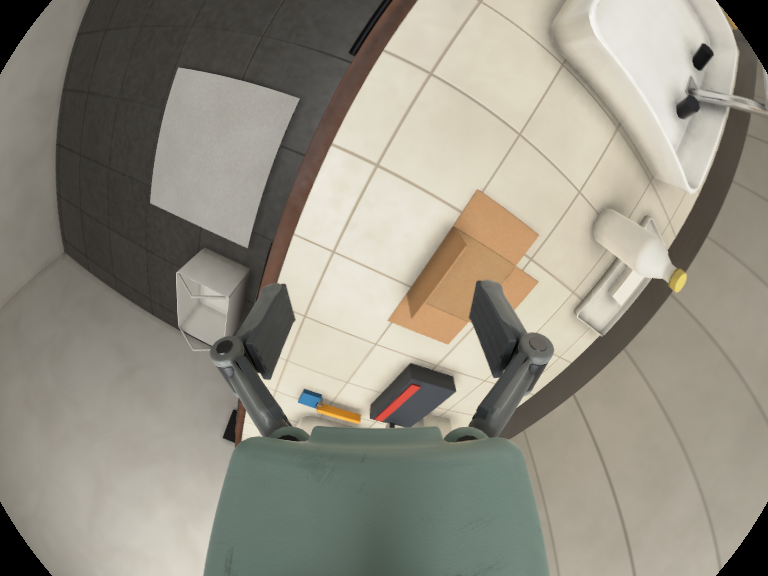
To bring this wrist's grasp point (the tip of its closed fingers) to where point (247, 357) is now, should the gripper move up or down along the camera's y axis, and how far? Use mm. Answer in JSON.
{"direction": "down", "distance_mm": 22}

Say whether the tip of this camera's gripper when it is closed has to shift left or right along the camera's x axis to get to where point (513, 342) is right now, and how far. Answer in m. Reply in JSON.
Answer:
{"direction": "right", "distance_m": 0.052}

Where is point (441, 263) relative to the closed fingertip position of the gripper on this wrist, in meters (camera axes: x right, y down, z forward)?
(0.084, -0.041, 0.236)

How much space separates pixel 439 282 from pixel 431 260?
0.195 feet

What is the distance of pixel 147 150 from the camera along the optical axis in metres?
0.985

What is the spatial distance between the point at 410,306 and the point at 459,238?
0.133 metres

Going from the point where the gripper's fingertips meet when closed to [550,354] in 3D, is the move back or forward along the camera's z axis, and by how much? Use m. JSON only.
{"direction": "back", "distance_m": 0.053}

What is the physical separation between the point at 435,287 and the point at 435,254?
6.4cm

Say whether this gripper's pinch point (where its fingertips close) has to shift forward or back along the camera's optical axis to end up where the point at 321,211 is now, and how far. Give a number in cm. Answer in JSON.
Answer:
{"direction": "forward", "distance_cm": 23.5}

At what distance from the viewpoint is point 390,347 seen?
20.67 inches

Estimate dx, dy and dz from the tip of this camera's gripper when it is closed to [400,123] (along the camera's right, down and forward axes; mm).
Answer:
(23, -222, 165)

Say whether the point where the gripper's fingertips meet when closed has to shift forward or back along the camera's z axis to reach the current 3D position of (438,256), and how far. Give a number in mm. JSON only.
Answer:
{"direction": "forward", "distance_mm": 253}

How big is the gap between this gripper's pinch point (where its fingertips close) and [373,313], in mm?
343

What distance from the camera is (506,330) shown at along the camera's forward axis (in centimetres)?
9.7

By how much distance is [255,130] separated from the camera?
1.003 meters

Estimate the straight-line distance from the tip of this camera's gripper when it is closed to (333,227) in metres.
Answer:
0.278

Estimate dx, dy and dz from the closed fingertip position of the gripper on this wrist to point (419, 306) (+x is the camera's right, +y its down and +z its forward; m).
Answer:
(0.054, 0.021, 0.251)

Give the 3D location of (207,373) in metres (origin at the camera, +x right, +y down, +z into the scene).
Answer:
(-1.381, 0.669, 1.679)

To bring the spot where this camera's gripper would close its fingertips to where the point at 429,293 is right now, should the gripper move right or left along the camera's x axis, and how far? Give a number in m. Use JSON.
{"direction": "right", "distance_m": 0.066}

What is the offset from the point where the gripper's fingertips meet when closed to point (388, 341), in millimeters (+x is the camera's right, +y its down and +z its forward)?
(10, 99, 379)
